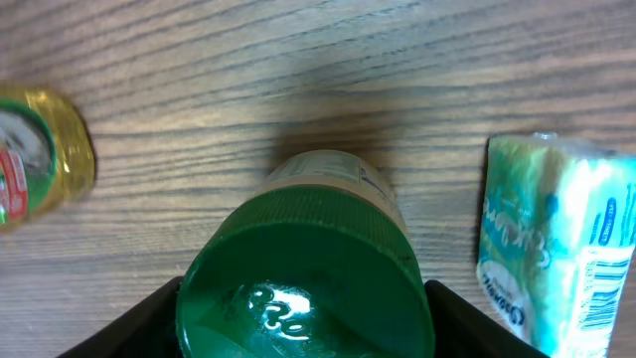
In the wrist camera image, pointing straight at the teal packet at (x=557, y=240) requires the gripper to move up.
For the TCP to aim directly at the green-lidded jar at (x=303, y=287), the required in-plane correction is 0.002 m to the left and 0.021 m up.
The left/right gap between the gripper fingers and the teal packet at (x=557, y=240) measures 0.077 m to the right.
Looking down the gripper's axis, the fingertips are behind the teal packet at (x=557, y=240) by 0.013 m.
